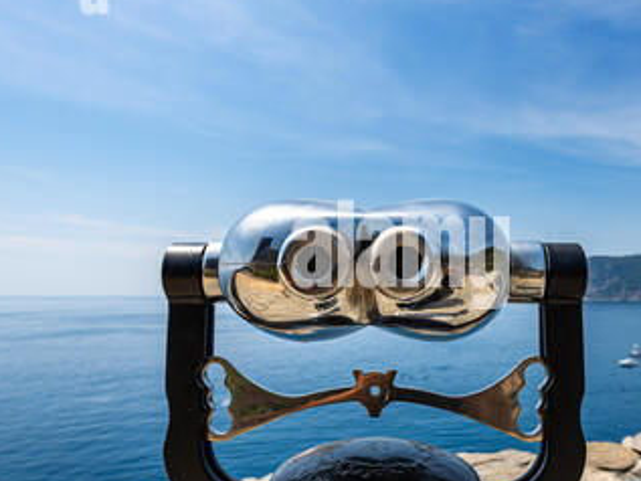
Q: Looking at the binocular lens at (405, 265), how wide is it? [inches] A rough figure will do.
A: 3 inches
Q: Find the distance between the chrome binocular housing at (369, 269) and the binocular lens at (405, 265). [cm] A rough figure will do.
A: 4 centimetres
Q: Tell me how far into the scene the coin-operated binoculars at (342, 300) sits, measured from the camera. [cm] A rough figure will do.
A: 69 centimetres
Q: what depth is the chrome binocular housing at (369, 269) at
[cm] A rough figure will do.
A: 68 centimetres
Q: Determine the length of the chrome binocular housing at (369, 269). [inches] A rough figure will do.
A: 16 inches
